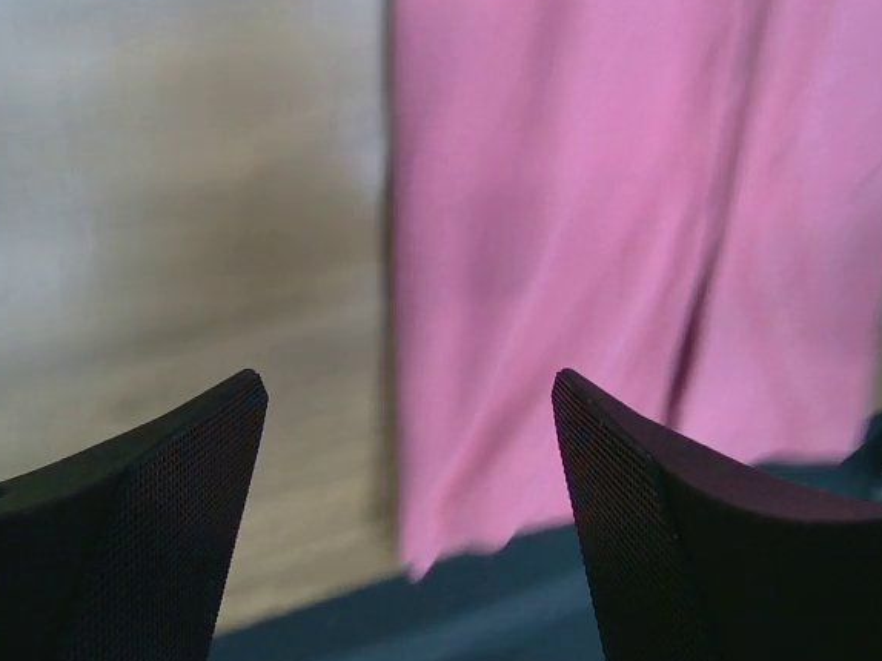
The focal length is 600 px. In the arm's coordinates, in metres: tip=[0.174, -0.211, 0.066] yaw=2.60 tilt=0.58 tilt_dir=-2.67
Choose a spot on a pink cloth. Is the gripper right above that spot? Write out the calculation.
Pink cloth: at (638, 117)
Spot straight below the gripper: (351, 292)
Error right in the image ~ 0.105 m
Error up in the image ~ 0.053 m
Image right, in the arm's axes = (cos(yaw), sin(yaw)) = (cos(2.60), sin(2.60)) = (-0.857, 0.516)
Image up, in the arm's axes = (-sin(yaw), cos(yaw)) = (-0.516, -0.857)
Move = error right * image right + error up * image up = 0.105 * (-0.857, 0.516) + 0.053 * (-0.516, -0.857) = (-0.117, 0.009) m
Target = tip + move = (0.174, -0.211) + (-0.117, 0.009) = (0.057, -0.202) m
Distance to move = sqrt((-0.117)**2 + 0.009**2) = 0.117 m
Lined up (within 0.02 m)? 0.117 >= 0.02, so no
